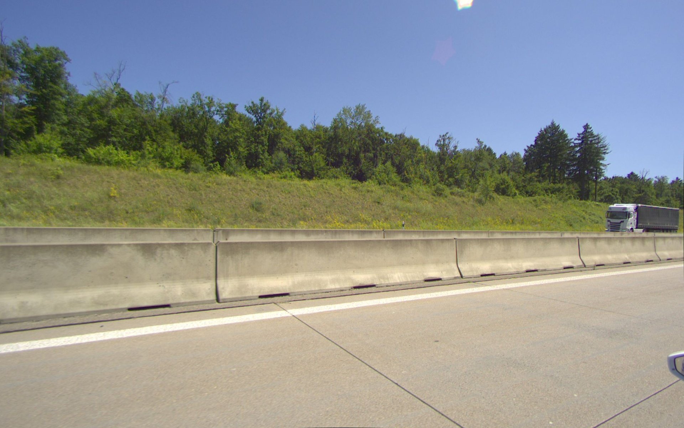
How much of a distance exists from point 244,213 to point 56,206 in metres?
13.2

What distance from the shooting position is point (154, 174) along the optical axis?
3204 centimetres

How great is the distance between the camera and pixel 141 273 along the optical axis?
551 centimetres

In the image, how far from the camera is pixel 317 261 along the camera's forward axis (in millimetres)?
7105

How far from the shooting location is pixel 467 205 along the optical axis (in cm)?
5030

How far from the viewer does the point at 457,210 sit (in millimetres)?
47649

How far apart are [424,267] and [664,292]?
4.95 meters

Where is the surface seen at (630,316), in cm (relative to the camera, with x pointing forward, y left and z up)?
(543, -443, -149)

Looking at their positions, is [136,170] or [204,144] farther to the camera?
[204,144]

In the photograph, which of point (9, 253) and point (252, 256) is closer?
point (9, 253)

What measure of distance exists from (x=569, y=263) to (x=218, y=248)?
1119 centimetres

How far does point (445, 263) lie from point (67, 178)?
102 feet

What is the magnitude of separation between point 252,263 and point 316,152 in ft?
197

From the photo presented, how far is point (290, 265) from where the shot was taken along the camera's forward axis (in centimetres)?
679

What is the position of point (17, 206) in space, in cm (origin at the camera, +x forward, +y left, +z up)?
(2362, 2199, 63)

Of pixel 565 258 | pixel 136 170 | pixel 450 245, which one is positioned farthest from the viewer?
pixel 136 170

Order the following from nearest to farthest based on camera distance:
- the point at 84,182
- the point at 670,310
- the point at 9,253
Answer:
the point at 9,253 → the point at 670,310 → the point at 84,182

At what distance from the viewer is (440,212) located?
4507cm

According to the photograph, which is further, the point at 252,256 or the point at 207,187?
the point at 207,187

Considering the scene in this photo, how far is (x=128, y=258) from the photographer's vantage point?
5441 mm

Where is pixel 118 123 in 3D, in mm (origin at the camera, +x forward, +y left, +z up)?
(48014, 30980, 12206)

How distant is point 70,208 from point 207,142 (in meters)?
42.4

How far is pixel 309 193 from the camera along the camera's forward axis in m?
38.4
